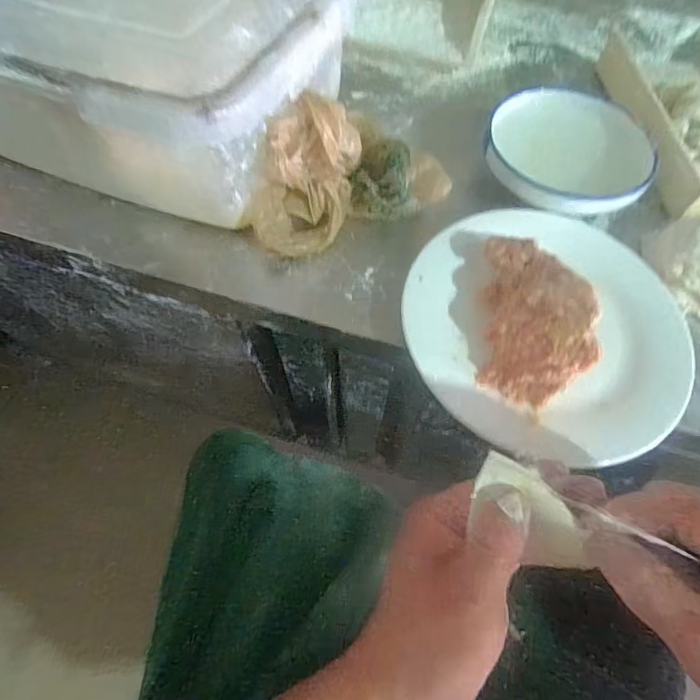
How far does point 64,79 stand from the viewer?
0.28 metres

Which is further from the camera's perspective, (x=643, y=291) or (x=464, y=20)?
(x=464, y=20)

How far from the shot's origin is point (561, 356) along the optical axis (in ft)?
1.02

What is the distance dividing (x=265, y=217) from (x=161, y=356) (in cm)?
32.7

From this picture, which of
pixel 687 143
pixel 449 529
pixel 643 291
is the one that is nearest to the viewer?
pixel 449 529

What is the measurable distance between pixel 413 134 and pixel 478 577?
1.414 ft

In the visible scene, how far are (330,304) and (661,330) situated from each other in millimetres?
271

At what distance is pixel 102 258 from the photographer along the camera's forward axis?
40.0 centimetres

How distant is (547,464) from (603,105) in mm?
374

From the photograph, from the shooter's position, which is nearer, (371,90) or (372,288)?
(372,288)

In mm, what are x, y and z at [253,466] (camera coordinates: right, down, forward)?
(-127, 152, 609)

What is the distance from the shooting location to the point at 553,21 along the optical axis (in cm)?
57.0

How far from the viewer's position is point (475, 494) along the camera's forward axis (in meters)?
0.24

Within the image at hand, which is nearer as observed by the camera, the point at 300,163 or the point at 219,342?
the point at 300,163

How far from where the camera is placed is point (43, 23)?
0.982ft

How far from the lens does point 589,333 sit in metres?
0.30

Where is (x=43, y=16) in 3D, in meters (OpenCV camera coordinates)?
(-0.212, -0.231, 0.301)

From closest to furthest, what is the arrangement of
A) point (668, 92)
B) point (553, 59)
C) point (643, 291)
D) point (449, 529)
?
point (449, 529), point (643, 291), point (668, 92), point (553, 59)

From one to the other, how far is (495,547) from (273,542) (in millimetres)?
376

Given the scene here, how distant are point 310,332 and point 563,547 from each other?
0.28m

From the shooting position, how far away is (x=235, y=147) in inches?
12.97

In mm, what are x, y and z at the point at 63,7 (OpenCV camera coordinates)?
(-202, -242, 305)

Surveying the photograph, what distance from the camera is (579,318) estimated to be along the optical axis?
0.31 m
